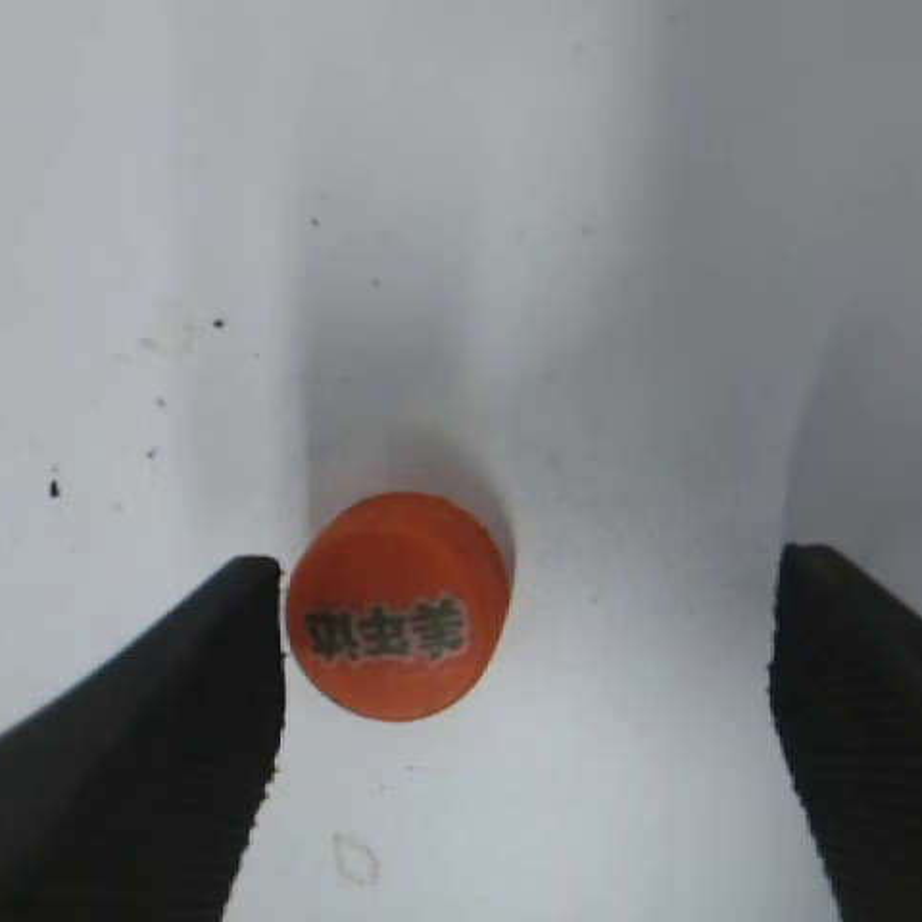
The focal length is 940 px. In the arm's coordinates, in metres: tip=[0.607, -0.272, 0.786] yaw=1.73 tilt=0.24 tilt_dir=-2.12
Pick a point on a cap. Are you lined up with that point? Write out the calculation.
Cap: at (398, 604)
Spot straight below the gripper: (544, 589)
Gap right in the image: about -0.017 m
Gap up in the image: about 0.002 m
Image right, in the arm's axes = (cos(yaw), sin(yaw)) = (cos(1.73), sin(1.73)) = (-0.159, 0.987)
Image up, in the arm's axes = (-sin(yaw), cos(yaw)) = (-0.987, -0.159)
Move = gap right * image right + gap up * image up = -0.017 * (-0.159, 0.987) + 0.002 * (-0.987, -0.159) = (0.001, -0.017) m
Goal = tip + move = (0.607, -0.272) + (0.001, -0.017) = (0.608, -0.289) m
Distance to move = sqrt(0.001^2 + (-0.017)^2) = 0.017 m
Lined up (within 0.02 m)? 0.017 < 0.02, so yes
